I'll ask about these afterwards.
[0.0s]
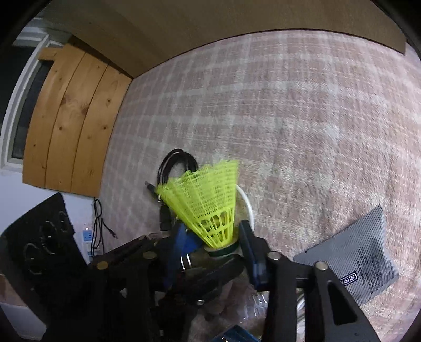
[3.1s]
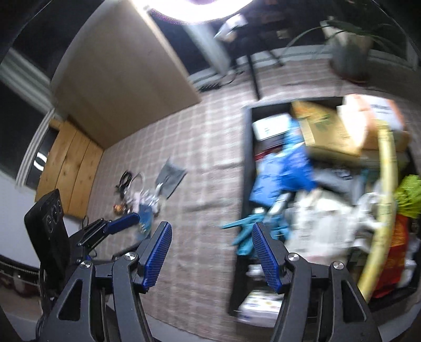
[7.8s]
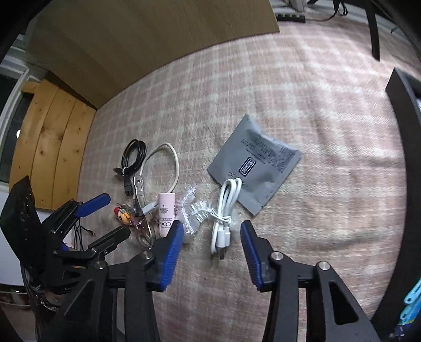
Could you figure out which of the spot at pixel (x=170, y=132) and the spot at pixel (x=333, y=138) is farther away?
spot at pixel (x=170, y=132)
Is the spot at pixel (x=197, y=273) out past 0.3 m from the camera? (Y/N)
N
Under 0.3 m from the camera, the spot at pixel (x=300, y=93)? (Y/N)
Y
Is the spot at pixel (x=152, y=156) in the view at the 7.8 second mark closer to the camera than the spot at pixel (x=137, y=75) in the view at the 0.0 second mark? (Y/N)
Y
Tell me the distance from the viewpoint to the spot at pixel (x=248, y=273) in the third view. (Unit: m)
0.145
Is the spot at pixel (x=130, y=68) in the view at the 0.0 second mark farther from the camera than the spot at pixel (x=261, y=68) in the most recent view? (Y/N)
Y
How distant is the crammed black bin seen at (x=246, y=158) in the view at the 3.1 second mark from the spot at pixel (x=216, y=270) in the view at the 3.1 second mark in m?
0.196
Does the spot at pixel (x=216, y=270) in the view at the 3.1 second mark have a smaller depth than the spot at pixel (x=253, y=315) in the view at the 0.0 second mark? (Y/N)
N
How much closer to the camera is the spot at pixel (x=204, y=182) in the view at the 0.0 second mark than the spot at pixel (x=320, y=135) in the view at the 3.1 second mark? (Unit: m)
0.057
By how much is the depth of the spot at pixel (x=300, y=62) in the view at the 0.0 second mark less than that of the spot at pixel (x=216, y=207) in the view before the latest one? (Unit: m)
0.180
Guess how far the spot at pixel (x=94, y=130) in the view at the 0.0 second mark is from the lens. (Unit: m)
0.338
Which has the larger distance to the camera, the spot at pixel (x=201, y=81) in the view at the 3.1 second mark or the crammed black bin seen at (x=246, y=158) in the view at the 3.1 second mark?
spot at pixel (x=201, y=81) in the view at the 3.1 second mark
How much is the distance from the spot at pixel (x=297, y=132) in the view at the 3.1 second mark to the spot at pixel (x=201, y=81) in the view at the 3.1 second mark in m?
0.415
